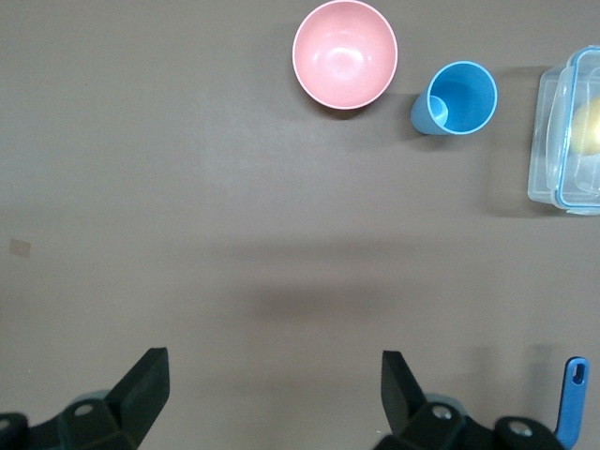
The distance between the lens and the surface at (115, 383) is 56.5 centimetres.
Looking through the camera, the surface at (541, 403) is about 58.3 centimetres away.
The camera sees the pink bowl at (345, 54) at a depth of 50.0 centimetres.
The depth of the surface at (504, 337) minus the depth of the surface at (584, 199) comes out to 7.7 centimetres.
The photo places the surface at (269, 197) at a depth of 53.5 centimetres.
The distance from the camera to the surface at (236, 264) is 54.5 centimetres.
